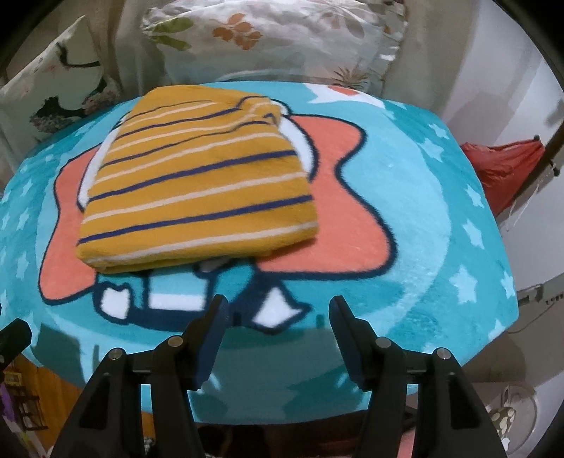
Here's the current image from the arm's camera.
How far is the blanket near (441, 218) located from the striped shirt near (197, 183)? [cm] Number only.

29.1

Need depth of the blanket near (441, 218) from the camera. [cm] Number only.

23.0

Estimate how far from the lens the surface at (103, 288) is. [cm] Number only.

16.8

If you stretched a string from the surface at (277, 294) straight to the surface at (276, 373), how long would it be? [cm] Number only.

6.8

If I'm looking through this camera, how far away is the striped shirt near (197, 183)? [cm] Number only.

15.9

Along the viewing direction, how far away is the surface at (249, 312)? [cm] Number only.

17.2

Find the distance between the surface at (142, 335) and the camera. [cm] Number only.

15.5

